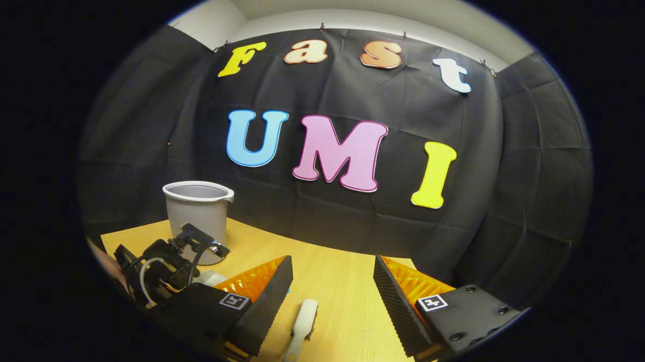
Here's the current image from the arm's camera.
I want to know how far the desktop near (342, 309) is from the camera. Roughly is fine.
0.33 meters
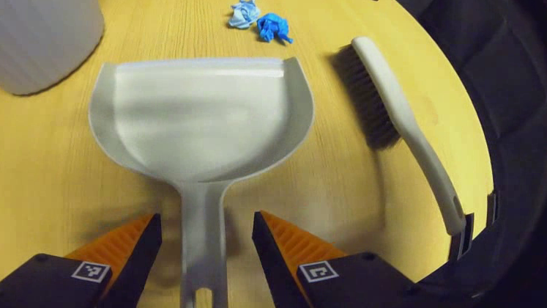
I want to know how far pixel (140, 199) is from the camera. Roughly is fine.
0.16 meters
